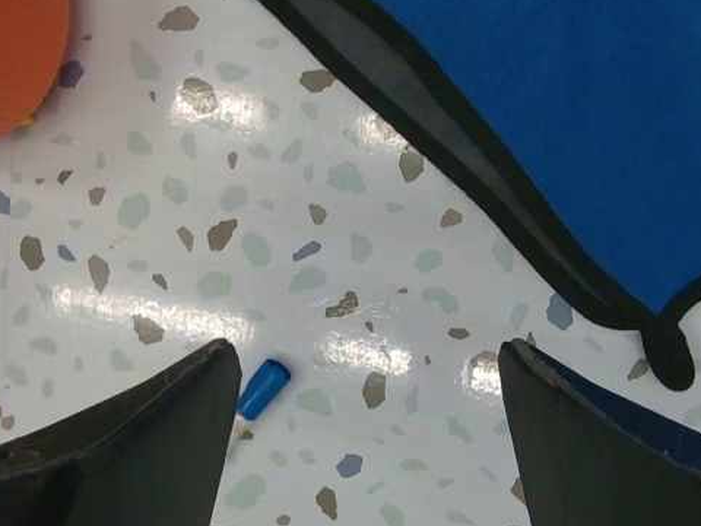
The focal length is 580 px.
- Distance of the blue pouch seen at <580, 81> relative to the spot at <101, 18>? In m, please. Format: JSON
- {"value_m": 0.238}
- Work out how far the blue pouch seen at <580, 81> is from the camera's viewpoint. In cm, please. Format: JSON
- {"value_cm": 25.8}
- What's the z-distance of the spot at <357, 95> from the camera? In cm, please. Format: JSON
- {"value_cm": 28.2}
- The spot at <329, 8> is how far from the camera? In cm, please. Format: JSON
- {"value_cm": 27.6}
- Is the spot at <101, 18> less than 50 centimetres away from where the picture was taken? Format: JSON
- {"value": true}
